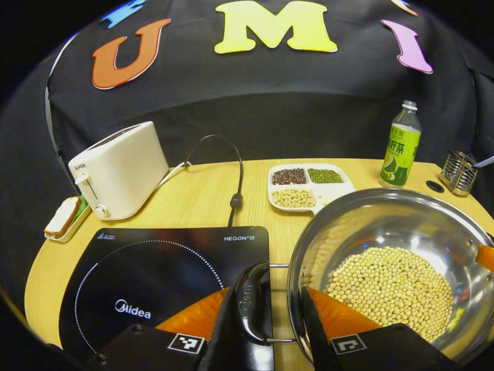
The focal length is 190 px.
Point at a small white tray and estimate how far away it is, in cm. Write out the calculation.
Position in the image: (325, 191)
Edge pixels: (267, 188), (354, 188)
Apparent size = 354 - 267 = 87 px
Actual size ≈ 14.5 cm
Distance = focal length · actual size / apparent size = 190 · 14.5 / 87 = 31.7 cm
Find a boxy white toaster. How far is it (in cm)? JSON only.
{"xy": [118, 168], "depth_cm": 23.8}
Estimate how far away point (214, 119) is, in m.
0.47
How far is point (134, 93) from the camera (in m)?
0.35
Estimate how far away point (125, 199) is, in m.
0.27
